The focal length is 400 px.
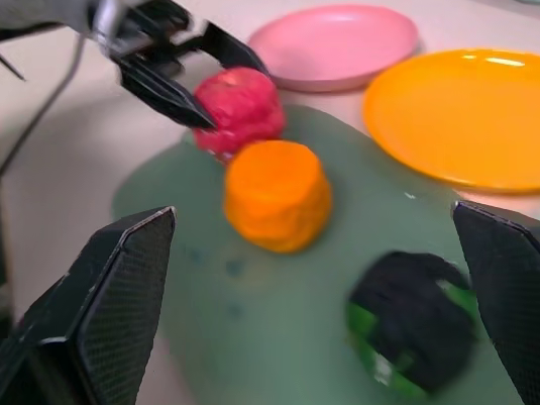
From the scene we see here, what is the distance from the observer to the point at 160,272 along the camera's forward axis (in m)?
0.089

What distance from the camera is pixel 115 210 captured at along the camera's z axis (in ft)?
1.017

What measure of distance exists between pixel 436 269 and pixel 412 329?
31 millimetres

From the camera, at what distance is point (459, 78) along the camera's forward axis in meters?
0.367

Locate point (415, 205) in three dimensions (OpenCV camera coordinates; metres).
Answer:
(0.099, 0.002, 0.269)

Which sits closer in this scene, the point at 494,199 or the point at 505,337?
the point at 505,337

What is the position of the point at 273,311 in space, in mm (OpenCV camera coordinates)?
(2, 63, 232)

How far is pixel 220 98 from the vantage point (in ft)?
0.873

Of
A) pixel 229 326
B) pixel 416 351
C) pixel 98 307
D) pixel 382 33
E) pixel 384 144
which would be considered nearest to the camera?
pixel 98 307

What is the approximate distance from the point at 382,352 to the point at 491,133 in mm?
224

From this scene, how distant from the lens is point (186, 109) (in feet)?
0.850

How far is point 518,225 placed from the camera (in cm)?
7.4

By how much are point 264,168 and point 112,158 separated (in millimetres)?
192

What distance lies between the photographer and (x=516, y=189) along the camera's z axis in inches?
10.04

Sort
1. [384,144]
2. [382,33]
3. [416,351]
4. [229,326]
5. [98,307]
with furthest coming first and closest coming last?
[382,33]
[384,144]
[229,326]
[416,351]
[98,307]

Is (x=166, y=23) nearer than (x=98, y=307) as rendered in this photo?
No

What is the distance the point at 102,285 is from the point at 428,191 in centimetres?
25.4

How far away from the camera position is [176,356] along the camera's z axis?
223mm

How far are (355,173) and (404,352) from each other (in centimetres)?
16.3

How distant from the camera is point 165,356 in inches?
8.83

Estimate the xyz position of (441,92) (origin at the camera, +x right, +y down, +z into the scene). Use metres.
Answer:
(0.156, -0.100, 0.355)

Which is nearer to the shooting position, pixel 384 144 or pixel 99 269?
pixel 99 269

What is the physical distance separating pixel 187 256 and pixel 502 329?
0.217m
